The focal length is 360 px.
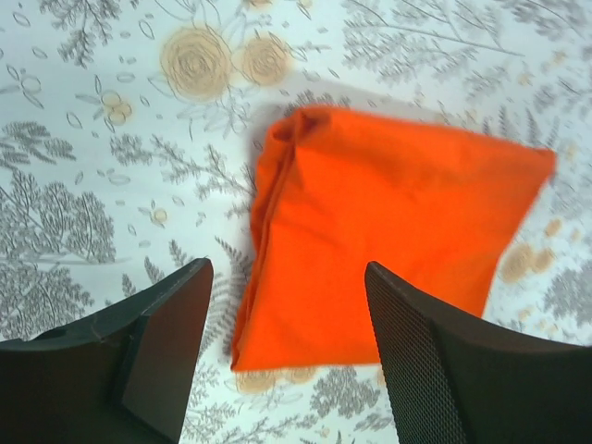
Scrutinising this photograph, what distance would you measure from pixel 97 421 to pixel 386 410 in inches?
14.92

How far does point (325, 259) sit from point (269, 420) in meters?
0.173

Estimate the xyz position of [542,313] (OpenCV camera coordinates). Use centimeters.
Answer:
(30.6, 10.6, 43.1)

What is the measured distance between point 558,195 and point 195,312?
396mm

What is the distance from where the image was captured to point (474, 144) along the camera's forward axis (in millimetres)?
247

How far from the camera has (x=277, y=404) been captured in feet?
1.052

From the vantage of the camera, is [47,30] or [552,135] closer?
[47,30]

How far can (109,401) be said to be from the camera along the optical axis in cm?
6.9

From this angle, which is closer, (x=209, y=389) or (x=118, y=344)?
(x=118, y=344)

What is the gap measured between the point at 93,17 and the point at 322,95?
0.446 feet

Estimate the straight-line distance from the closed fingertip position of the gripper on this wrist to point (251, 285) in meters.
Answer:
0.103

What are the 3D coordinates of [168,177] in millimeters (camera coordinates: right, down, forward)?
(-73, -29, 222)

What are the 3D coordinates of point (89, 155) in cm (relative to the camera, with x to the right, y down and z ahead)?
(-11.2, -3.9, 20.2)

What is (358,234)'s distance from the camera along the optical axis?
25.1 centimetres

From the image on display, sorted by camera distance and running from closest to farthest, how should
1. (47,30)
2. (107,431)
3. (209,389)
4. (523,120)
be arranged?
(107,431) → (47,30) → (209,389) → (523,120)

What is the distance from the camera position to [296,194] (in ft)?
0.737

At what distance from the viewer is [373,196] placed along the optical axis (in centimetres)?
24.3

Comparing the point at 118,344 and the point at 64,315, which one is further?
the point at 64,315

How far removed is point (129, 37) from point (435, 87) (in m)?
0.210

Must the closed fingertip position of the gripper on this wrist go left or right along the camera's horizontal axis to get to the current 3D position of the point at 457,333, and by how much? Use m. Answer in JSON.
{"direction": "right", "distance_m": 0.037}

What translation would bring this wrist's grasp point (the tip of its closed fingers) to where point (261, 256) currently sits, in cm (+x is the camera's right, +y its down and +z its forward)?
(-1.6, 0.2, 8.6)

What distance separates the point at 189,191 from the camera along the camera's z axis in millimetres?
229

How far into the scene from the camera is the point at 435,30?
25.4 centimetres

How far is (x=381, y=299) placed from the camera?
12.3 cm

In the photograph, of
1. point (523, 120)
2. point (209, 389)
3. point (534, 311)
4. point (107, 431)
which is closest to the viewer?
point (107, 431)

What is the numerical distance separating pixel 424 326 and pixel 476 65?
268 millimetres

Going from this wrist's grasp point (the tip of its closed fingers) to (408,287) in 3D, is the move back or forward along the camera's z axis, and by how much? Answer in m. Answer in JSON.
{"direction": "back", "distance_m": 0.038}
